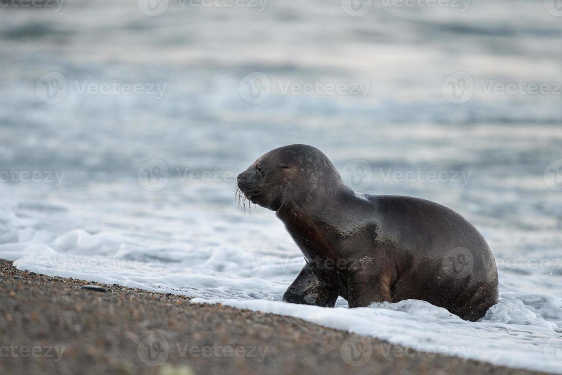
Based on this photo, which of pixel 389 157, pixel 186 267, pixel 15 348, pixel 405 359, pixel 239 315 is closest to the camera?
pixel 15 348

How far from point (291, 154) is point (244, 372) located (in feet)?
15.9

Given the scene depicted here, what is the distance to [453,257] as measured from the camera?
10852mm

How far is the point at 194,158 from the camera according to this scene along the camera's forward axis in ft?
99.1

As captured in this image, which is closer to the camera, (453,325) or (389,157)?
(453,325)

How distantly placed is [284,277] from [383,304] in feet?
14.3

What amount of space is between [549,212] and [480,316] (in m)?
11.1

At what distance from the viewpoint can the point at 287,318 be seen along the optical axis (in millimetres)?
9000

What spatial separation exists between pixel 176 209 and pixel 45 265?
8.50m

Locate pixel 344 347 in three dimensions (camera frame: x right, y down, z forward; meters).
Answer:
(0.39, 0.97, 7.60)

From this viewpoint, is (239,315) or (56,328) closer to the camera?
(56,328)

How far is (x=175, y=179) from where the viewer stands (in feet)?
86.7

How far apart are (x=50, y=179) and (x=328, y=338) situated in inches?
705

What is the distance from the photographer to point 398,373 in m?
6.77

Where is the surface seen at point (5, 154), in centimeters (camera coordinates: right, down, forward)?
(-645, -78, 2930)

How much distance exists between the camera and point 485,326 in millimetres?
10266

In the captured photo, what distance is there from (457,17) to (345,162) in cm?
2258

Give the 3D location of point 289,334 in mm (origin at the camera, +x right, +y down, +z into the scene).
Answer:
(57, 935, 7965)

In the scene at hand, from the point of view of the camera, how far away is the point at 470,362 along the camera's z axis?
7.78 meters

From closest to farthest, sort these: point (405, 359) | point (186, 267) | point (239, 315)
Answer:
1. point (405, 359)
2. point (239, 315)
3. point (186, 267)

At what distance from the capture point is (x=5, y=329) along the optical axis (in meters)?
6.74

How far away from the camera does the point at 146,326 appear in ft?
24.3

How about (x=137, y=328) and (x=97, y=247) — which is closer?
(x=137, y=328)
